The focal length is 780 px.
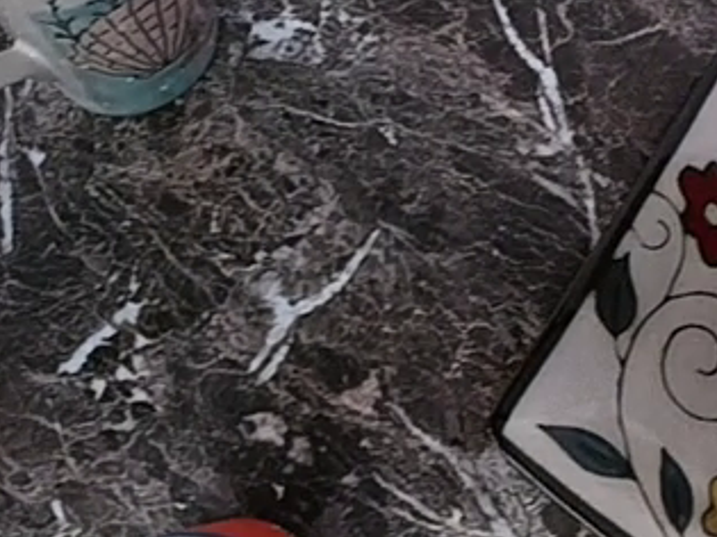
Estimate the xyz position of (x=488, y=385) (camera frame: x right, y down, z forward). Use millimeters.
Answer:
(47, 42, 276)

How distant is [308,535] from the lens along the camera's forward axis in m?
0.261

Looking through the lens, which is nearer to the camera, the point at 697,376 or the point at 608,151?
the point at 697,376

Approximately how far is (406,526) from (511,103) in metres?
0.167

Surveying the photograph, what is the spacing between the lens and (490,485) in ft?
0.875

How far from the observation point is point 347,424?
0.271 metres

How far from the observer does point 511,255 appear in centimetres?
28.9

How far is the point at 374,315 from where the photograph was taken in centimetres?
28.2

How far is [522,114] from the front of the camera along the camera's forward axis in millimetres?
305

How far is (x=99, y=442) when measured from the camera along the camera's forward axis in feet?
0.874

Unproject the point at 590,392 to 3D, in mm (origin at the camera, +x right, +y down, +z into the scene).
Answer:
(82, 43, 264)

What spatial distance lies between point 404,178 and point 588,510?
0.139m

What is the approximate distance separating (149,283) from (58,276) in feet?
0.121

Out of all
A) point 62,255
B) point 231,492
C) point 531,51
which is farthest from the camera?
point 531,51

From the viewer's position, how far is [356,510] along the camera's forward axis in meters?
0.263

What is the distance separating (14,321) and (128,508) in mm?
84

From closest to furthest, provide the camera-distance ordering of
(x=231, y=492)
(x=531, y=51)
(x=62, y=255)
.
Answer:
(x=231, y=492), (x=62, y=255), (x=531, y=51)

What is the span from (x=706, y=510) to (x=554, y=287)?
0.329ft

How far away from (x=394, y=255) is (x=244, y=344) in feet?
0.209

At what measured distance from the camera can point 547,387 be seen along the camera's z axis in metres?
0.260

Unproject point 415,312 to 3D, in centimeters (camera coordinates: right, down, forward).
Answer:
(2.1, 1.6, 28.2)

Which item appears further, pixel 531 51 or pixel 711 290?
pixel 531 51

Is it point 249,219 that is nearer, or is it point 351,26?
point 249,219
